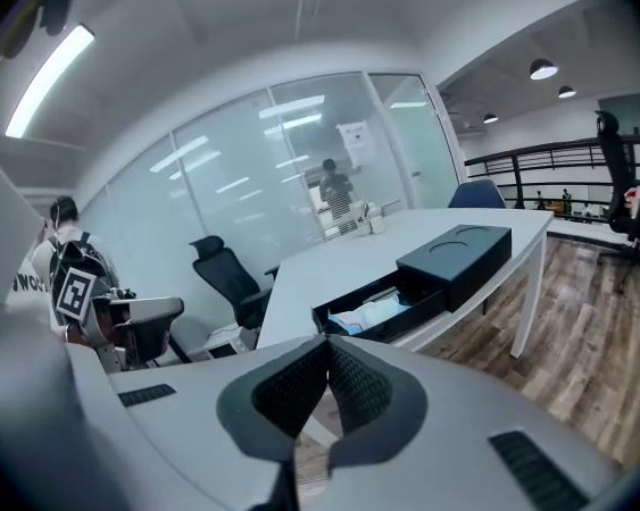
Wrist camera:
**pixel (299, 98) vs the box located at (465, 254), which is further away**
pixel (299, 98)

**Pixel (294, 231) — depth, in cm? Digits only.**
166.4

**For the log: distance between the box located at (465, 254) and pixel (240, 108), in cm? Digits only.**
207.3

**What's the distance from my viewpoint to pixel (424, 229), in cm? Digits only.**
66.9

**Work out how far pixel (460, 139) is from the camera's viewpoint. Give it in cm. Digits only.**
276.7

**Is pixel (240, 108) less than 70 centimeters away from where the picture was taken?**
No

